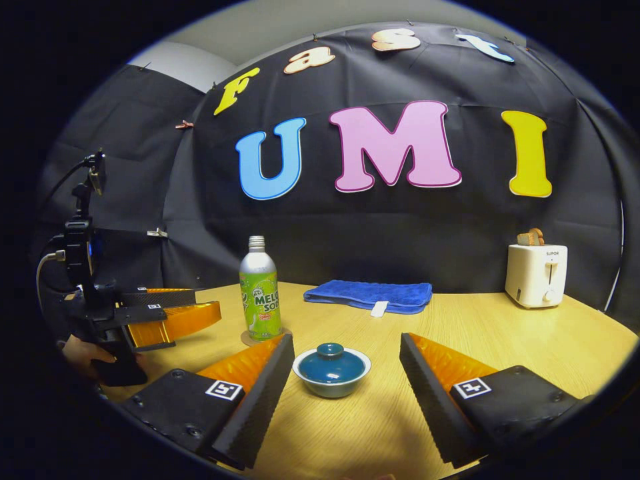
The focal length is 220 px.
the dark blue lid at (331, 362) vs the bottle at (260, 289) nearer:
The dark blue lid.
